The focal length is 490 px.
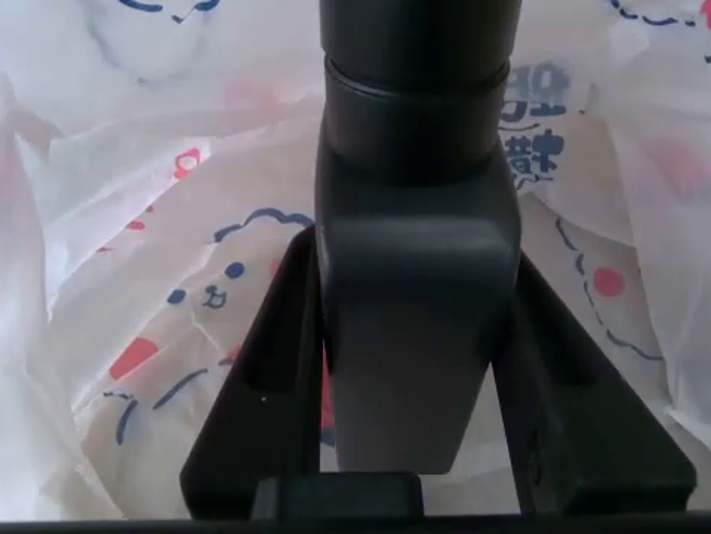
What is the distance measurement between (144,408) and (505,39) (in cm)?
16.4

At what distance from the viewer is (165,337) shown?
0.598 ft

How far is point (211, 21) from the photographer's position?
4.65 inches

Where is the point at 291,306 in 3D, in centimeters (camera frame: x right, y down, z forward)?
(-1.3, 0.8, 10.0)

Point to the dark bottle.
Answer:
[415,238]

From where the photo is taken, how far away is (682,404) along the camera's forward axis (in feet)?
0.530

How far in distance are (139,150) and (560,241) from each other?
0.509 ft

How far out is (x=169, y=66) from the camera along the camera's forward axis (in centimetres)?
11.8

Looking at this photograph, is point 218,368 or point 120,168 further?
point 218,368

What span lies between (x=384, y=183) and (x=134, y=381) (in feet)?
0.451

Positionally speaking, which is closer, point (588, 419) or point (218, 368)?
point (588, 419)

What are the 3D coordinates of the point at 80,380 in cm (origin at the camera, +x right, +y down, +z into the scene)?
(-9.5, 3.9, 16.7)

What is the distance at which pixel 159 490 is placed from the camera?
16.4 cm

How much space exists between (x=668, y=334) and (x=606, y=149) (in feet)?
0.241

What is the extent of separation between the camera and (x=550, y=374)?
0.273 feet

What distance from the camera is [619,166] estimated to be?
18.7 cm

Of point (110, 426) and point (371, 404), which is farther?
point (110, 426)

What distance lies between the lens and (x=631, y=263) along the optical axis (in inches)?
7.22
